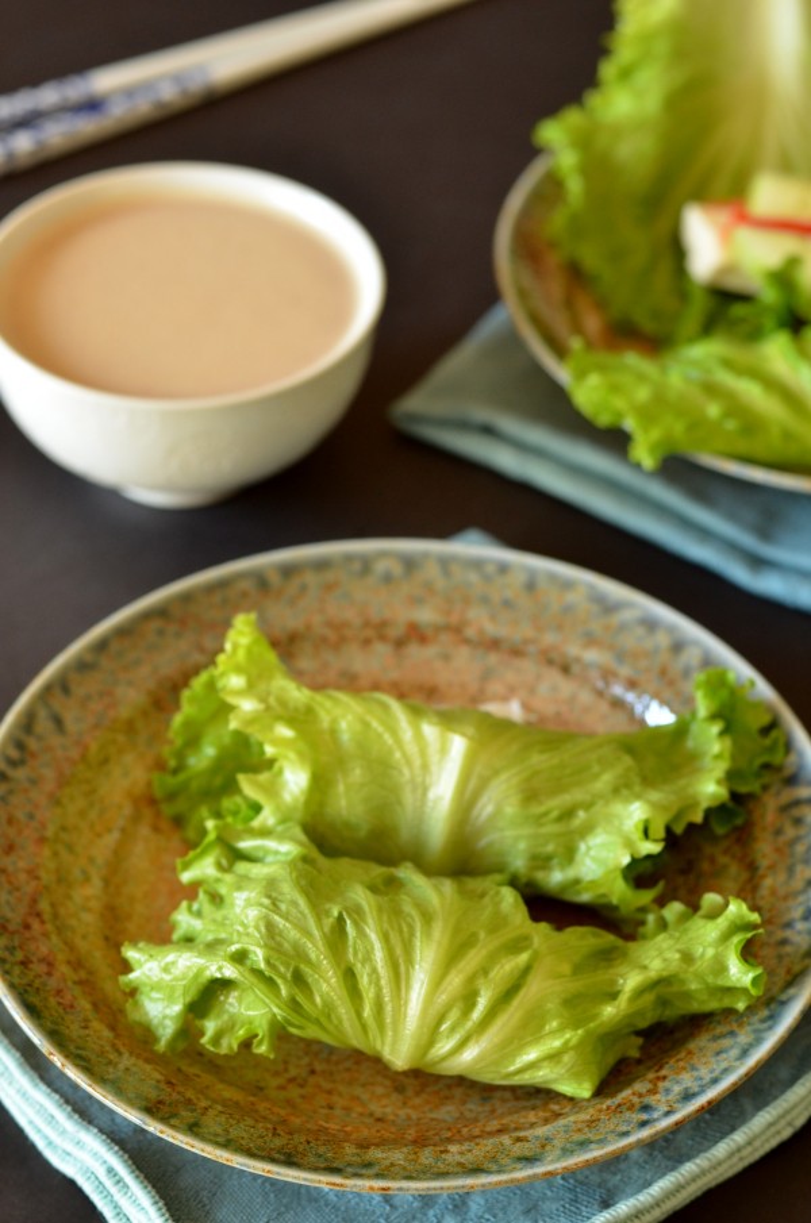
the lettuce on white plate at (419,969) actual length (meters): 0.15
